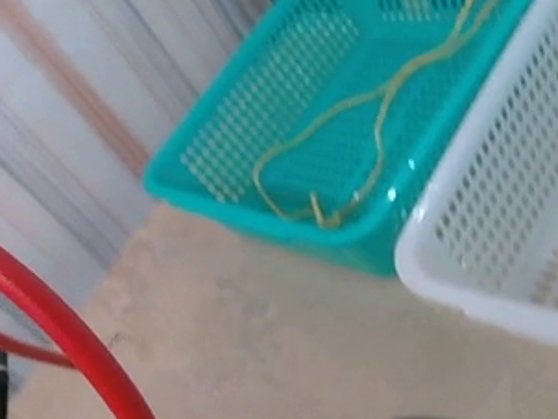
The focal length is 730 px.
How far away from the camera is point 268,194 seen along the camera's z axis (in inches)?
28.49

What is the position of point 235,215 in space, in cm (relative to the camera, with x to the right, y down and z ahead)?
(-3.5, 0.5, 57.2)

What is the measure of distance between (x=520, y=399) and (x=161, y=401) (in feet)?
0.96

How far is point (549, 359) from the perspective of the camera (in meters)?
0.50

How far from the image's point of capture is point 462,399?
508 millimetres

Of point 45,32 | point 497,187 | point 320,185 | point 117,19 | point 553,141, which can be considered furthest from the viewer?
point 117,19

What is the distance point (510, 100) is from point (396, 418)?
0.774 ft

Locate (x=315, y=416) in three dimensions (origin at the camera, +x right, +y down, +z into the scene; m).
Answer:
(0.026, 0.156, 0.548)

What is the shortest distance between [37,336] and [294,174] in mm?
345

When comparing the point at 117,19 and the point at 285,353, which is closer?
the point at 285,353

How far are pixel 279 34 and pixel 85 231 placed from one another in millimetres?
313

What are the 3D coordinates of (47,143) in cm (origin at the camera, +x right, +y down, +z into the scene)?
(-25.4, -7.3, 77.6)

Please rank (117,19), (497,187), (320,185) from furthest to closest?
1. (117,19)
2. (320,185)
3. (497,187)

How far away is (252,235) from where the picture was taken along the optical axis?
0.70 metres

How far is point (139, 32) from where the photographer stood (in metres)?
0.84

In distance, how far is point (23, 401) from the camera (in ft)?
2.31

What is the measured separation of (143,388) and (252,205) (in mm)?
207

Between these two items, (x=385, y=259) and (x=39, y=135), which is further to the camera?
(x=39, y=135)

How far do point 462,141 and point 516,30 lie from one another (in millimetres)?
108

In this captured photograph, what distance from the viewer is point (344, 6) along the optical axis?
0.79m

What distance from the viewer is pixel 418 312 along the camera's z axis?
1.865 ft

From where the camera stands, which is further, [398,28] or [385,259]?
[398,28]

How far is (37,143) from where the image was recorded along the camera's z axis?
2.521 ft
